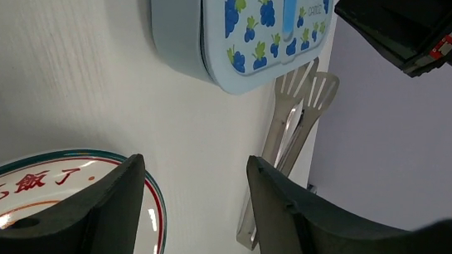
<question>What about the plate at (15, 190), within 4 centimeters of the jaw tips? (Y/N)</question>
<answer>N.</answer>
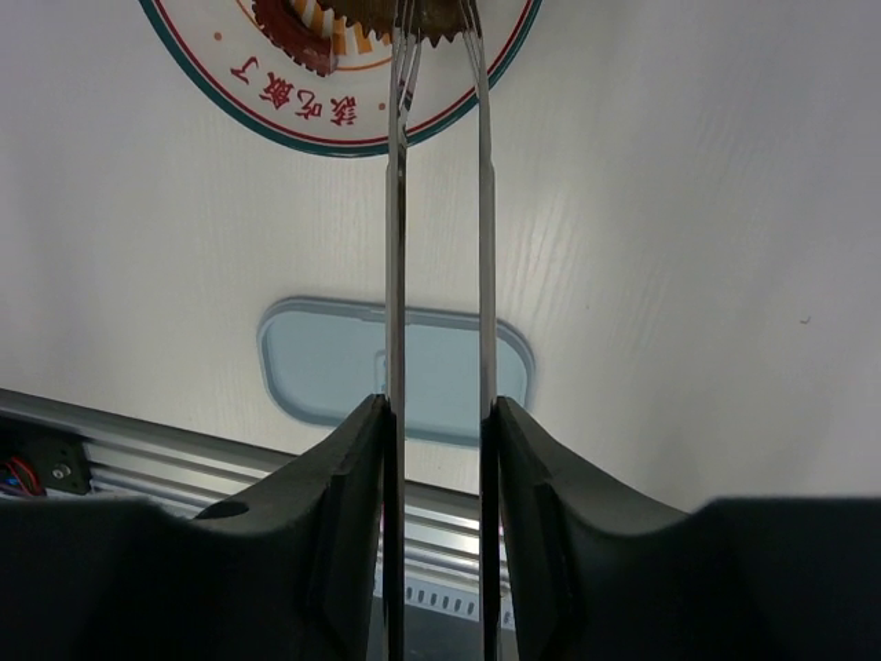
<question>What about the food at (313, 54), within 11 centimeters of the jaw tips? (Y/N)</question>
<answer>N.</answer>
